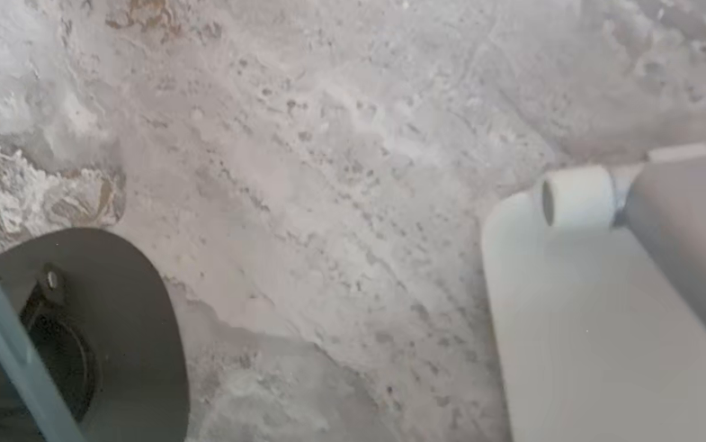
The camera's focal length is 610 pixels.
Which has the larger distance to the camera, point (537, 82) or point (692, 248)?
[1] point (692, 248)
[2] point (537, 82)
2

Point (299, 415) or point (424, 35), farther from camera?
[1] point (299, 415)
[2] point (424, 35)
2

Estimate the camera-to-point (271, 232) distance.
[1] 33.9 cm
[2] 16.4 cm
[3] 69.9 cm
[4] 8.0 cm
2

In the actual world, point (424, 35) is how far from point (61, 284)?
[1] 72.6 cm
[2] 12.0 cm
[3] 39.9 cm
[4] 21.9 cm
2

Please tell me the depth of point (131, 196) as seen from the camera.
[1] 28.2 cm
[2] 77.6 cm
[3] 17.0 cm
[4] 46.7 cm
3

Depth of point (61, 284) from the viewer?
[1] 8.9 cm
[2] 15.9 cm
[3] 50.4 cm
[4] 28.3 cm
2

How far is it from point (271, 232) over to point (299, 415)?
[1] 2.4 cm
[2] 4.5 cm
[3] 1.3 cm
2

